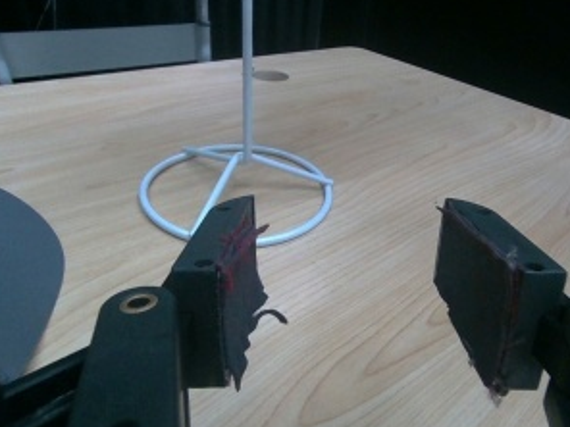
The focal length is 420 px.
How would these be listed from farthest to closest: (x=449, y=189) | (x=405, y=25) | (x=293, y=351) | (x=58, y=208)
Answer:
(x=405, y=25), (x=449, y=189), (x=58, y=208), (x=293, y=351)

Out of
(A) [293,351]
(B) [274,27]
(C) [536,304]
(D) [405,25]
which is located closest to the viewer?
(C) [536,304]

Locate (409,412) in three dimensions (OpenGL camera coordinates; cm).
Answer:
(5.3, -8.5, -17.3)

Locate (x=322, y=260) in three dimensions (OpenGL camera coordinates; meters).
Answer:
(0.023, -0.029, -0.252)

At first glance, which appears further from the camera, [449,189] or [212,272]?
[449,189]

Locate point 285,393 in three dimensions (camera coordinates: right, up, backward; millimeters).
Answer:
(1, -77, -179)

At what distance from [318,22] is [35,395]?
2.795 meters

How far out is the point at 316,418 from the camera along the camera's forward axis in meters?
0.170

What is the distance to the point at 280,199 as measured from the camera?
1.005 feet

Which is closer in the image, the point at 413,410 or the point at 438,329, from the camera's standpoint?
the point at 413,410

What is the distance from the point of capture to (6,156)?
0.332m

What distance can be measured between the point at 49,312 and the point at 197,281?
167 mm

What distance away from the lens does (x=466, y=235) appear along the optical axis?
0.294 ft

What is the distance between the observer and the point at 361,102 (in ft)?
1.610

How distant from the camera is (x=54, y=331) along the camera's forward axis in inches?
7.87

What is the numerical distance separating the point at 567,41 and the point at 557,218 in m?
1.095

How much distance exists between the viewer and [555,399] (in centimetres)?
6.5

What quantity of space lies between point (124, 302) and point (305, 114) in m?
0.396

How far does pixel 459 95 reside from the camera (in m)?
0.550

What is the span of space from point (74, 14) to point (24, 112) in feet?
5.699

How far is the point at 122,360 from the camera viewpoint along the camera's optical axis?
59 millimetres

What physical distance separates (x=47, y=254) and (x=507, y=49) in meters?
1.399

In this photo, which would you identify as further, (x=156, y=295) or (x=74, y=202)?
(x=74, y=202)
